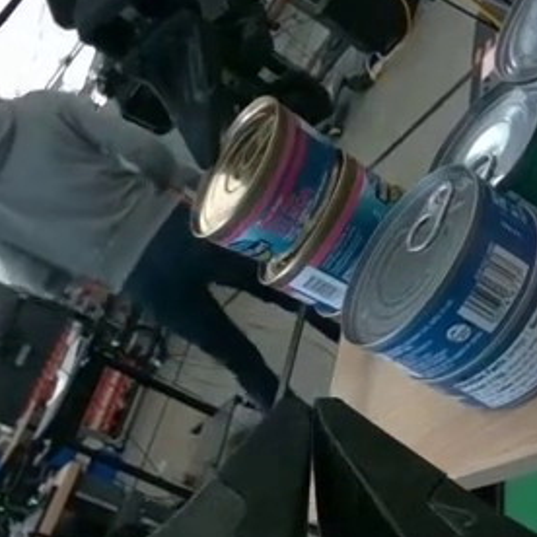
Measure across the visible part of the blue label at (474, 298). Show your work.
Real size ~ 7.4 cm
Opposite edges: (425, 378), (529, 211)
Apparent size = sqrt((529 - 425)**2 + (378 - 211)**2) = 197 px
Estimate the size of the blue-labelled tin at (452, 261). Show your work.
Real size ~ 7.2 cm
Opposite edges: (394, 361), (493, 193)
Apparent size = sqrt((493 - 394)**2 + (361 - 193)**2) = 195 px
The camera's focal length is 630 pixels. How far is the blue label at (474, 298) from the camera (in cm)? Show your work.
Depth = focal length * real size / apparent size = 630 * 7.4 / 197 = 23.7 cm
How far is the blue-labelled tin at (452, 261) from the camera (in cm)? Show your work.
Depth = focal length * real size / apparent size = 630 * 7.2 / 195 = 23.3 cm
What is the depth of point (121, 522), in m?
2.537
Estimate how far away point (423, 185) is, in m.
0.279
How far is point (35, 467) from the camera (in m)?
3.019
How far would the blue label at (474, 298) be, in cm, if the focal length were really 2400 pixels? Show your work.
Depth = focal length * real size / apparent size = 2400 * 7.4 / 197 = 90.2 cm
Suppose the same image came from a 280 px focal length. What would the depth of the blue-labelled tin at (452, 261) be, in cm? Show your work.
Depth = focal length * real size / apparent size = 280 * 7.2 / 195 = 10.3 cm
